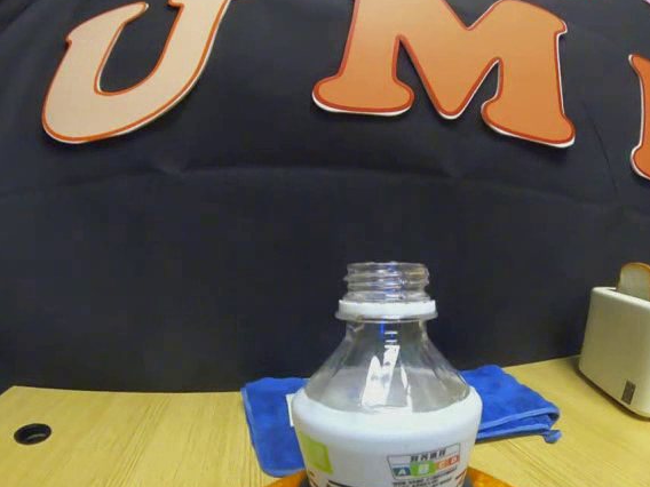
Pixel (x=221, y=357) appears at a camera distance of forty-six centimetres.
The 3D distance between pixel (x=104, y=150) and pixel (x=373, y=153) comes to thirty-seven centimetres.
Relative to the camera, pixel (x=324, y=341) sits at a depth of forty-seven centimetres.
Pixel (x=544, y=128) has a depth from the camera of forty-six centimetres.
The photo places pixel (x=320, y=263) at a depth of forty-six centimetres.
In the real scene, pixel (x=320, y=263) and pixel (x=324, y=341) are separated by twelve centimetres, point to point.
